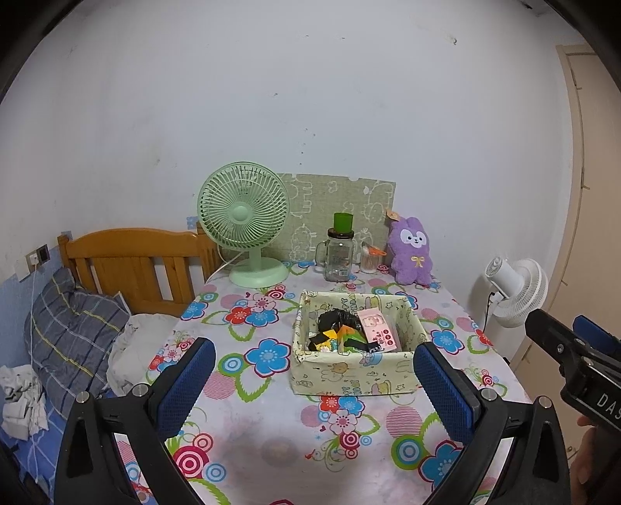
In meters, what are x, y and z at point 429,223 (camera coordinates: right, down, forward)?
(0.408, -0.169, 0.754)

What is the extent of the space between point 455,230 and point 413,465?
79.0 centimetres

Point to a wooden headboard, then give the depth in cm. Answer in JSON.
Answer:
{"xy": [132, 264], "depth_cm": 74.9}

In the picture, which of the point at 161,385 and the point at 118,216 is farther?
the point at 118,216

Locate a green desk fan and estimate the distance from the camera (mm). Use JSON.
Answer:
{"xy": [245, 225], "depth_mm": 513}

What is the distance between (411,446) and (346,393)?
0.132 m

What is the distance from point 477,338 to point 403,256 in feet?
1.062

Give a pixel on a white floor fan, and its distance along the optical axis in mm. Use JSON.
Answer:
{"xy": [516, 291], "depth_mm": 649}

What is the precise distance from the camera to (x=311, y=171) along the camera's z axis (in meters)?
0.682

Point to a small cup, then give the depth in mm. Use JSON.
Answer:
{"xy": [370, 258], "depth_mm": 713}

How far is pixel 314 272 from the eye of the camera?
729 mm

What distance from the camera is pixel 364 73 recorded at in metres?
0.539

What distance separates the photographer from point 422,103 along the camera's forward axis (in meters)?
0.577

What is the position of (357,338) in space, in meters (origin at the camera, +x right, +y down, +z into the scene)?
(0.067, 0.102, 0.352)

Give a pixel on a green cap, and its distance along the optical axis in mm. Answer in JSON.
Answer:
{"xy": [343, 223], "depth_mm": 619}

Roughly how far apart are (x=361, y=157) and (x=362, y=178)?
0.225 ft

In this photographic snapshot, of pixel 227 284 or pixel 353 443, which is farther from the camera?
pixel 227 284

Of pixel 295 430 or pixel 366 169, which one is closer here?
pixel 295 430

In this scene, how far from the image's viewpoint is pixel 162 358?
1.189ft

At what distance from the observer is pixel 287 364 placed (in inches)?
15.34

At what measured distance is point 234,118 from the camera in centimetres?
59.6

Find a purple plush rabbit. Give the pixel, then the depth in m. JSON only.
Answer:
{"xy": [412, 249], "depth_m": 0.666}

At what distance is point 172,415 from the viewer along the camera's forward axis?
0.205ft
